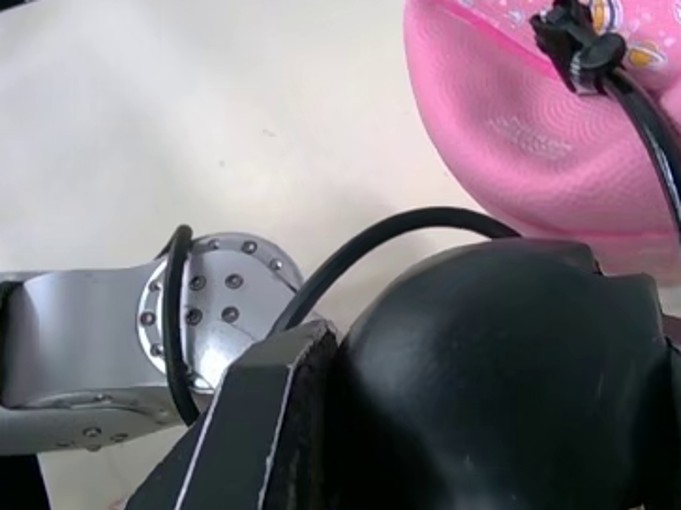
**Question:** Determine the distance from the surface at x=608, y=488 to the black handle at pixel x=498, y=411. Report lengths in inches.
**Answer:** approximately 0.5 in

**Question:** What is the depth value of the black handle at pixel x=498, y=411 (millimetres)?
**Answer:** approximately 74 mm

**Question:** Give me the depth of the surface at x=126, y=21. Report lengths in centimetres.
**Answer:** approximately 58.7 cm

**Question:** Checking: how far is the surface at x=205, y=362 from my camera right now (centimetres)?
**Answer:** approximately 23.9 cm

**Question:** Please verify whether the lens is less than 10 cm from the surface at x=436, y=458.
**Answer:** yes

